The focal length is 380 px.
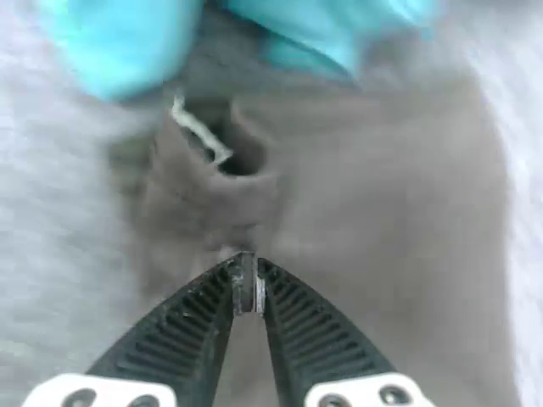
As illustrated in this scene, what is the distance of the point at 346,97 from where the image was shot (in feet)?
0.512

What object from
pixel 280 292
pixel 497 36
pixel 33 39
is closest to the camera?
pixel 280 292

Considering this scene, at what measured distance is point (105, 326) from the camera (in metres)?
0.158

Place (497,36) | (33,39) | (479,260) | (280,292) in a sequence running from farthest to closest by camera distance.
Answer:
(479,260)
(497,36)
(33,39)
(280,292)

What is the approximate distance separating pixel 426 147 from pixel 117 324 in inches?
5.94

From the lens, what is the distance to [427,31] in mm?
156

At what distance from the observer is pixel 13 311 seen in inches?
5.92

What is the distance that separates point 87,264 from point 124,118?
2.33 inches

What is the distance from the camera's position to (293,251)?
0.519 ft

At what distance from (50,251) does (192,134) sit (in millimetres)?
72

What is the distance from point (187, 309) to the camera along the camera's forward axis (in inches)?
4.06

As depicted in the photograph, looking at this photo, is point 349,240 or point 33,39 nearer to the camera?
point 33,39

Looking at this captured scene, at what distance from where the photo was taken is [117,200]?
14.9 centimetres

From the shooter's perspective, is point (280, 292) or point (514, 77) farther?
point (514, 77)

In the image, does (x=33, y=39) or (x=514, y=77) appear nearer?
(x=33, y=39)

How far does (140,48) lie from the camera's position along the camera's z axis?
12.0cm

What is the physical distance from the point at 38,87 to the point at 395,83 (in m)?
0.136

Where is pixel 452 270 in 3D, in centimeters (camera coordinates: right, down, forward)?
(8.2, 3.2, 18.3)

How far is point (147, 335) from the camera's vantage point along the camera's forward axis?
0.091 m

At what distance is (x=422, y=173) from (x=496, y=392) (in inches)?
5.11

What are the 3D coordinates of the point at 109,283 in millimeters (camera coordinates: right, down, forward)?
(-69, 32, 155)

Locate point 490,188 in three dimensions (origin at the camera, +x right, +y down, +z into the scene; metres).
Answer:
(0.098, -0.007, 0.178)
